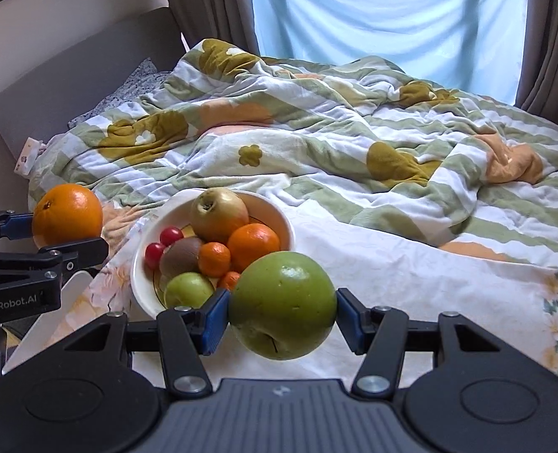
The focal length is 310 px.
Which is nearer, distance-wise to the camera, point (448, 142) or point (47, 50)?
point (448, 142)

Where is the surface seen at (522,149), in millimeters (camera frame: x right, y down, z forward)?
(672, -209, 647)

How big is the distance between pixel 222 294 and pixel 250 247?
19.2 centimetres

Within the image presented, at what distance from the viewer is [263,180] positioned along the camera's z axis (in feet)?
2.445

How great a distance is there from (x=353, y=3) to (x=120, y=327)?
59.09 inches

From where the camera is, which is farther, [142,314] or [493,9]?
[493,9]

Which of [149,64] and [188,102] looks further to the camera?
[149,64]

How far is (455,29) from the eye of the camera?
96.8 cm

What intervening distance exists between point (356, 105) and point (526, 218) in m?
0.613

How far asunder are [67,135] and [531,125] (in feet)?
5.264

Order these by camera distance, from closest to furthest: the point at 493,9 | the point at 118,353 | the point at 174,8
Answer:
the point at 118,353
the point at 493,9
the point at 174,8

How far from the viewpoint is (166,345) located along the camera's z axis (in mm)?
74

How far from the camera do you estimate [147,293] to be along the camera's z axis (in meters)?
0.325

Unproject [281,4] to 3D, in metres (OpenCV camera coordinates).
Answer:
(0.012, -1.089, 1.250)

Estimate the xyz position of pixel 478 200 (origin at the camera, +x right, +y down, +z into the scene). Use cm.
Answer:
(46.8, -5.8, 62.1)

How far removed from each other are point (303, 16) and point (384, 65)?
20.48 inches

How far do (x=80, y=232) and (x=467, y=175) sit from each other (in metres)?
0.710

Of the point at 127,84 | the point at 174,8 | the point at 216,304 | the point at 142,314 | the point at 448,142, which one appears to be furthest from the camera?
the point at 174,8

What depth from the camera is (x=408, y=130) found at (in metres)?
0.821

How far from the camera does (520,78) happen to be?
0.890m

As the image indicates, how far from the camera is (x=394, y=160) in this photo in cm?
66.6

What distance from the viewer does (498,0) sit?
0.761 metres

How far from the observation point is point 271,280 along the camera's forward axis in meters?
0.122
